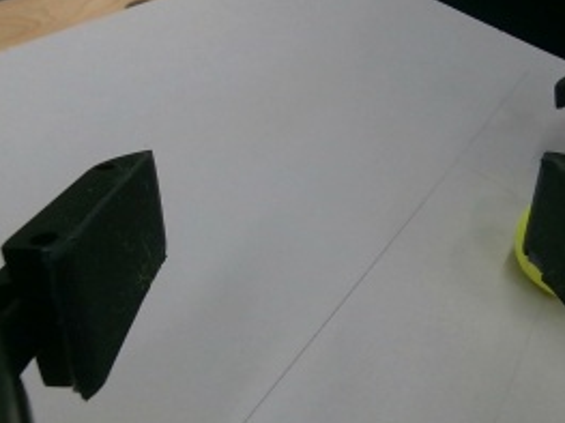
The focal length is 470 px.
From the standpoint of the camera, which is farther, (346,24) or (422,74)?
(346,24)

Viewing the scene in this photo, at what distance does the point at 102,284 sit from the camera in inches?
3.15

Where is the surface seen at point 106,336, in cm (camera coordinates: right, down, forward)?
(-3.0, 2.1, 8.2)

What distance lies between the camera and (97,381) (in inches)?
3.15

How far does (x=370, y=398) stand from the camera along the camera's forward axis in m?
0.21

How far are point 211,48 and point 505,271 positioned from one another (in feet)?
0.93

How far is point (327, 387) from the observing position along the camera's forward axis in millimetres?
214

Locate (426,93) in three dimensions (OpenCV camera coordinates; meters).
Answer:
(0.124, -0.101, 0.394)

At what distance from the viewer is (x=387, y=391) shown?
216mm

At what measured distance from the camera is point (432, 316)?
0.810 feet

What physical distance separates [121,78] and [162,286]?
0.18 m

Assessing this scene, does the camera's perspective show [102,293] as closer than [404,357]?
Yes

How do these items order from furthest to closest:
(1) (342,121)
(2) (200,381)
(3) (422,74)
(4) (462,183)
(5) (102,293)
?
1. (3) (422,74)
2. (1) (342,121)
3. (4) (462,183)
4. (2) (200,381)
5. (5) (102,293)

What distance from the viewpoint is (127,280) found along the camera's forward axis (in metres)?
0.09

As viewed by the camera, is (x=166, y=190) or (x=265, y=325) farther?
(x=166, y=190)

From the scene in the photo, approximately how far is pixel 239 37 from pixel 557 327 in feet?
1.08

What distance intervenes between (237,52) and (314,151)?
12.9 centimetres

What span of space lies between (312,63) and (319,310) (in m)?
0.24

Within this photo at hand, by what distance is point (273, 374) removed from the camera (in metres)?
0.21

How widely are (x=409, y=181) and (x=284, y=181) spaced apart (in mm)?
87

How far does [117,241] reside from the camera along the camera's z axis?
0.09 m

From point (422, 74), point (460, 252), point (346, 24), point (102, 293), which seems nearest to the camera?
point (102, 293)

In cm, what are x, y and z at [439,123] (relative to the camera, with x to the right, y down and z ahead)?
(12.6, -7.1, 36.6)
